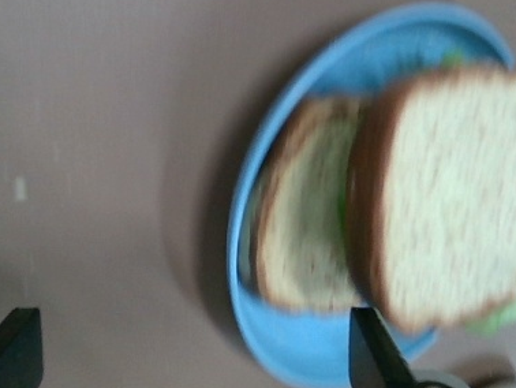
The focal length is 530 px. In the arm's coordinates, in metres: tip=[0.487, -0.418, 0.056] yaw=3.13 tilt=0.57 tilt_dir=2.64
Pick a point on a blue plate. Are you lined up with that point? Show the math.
Blue plate: at (302, 349)
Where the gripper would land: (127, 226)
Error right in the picture: about 0.077 m
Error up in the picture: about -0.084 m
Picture right, in the arm's axes = (cos(yaw), sin(yaw)) = (cos(3.13), sin(3.13)) = (-1.000, 0.012)
Picture up, in the arm's axes = (-sin(yaw), cos(yaw)) = (-0.012, -1.000)
Move = error right * picture right + error up * picture up = 0.077 * (-1.000, 0.012) + (-0.084) * (-0.012, -1.000) = (-0.076, 0.085) m
Goal = tip + move = (0.487, -0.418) + (-0.076, 0.085) = (0.411, -0.333) m
Length of the move = sqrt((-0.076)^2 + 0.085^2) = 0.114 m
Lined up (within 0.02 m)? 0.114 >= 0.02, so no
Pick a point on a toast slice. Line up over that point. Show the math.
Toast slice: at (457, 175)
Where the gripper would land: (127, 226)
Error right in the picture: about 0.129 m
Error up in the picture: about 0.013 m
Picture right, in the arm's axes = (cos(yaw), sin(yaw)) = (cos(3.13), sin(3.13)) = (-1.000, 0.012)
Picture up, in the arm's axes = (-sin(yaw), cos(yaw)) = (-0.012, -1.000)
Move = error right * picture right + error up * picture up = 0.129 * (-1.000, 0.012) + 0.013 * (-0.012, -1.000) = (-0.129, -0.011) m
Goal = tip + move = (0.487, -0.418) + (-0.129, -0.011) = (0.358, -0.429) m
Length of the move = sqrt((-0.129)^2 + (-0.011)^2) = 0.129 m
Already lined up (within 0.02 m)? 0.129 >= 0.02, so no
